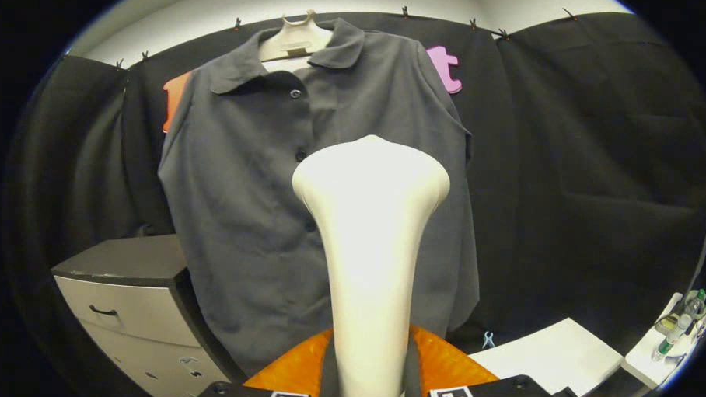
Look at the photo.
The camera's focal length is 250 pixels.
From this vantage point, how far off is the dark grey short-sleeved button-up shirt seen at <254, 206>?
~13.0 inches.

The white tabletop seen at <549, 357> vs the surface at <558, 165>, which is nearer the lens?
The white tabletop seen at <549, 357>.

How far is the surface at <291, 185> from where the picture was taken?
~12.8 inches.

